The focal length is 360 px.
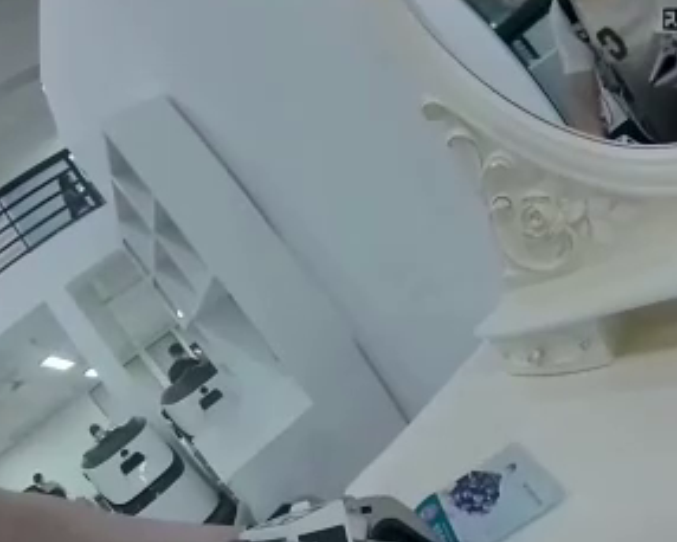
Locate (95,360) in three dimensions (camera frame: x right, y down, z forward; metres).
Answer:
(-2.031, 0.686, 2.497)

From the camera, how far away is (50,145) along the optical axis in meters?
3.266

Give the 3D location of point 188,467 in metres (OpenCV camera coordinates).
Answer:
(-0.946, 1.249, 1.918)

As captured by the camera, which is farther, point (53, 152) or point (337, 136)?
point (53, 152)

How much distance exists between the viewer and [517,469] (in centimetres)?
35.7

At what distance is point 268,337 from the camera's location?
42.12 inches

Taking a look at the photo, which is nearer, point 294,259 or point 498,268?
point 498,268

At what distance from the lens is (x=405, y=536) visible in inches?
11.12

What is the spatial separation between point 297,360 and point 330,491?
45.6 centimetres

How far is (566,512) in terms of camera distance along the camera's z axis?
266mm

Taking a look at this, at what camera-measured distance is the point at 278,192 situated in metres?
1.067

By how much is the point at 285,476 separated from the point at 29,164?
4332 millimetres

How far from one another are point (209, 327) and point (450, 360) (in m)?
1.173

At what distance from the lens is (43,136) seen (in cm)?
325.8

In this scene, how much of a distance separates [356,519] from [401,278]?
2.218 feet

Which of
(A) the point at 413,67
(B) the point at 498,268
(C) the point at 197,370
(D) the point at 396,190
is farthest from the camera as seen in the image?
(C) the point at 197,370

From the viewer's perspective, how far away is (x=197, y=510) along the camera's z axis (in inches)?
71.49

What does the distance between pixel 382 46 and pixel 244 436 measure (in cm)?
120.0

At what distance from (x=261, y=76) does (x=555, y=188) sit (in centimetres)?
68.7

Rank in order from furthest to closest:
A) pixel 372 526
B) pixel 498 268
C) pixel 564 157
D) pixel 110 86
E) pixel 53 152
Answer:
pixel 53 152 > pixel 110 86 > pixel 498 268 > pixel 564 157 > pixel 372 526

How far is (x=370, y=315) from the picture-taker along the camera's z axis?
3.489 ft

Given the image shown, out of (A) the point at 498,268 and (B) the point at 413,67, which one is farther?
(A) the point at 498,268

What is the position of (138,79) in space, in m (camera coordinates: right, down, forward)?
(-0.732, -0.796, 1.247)
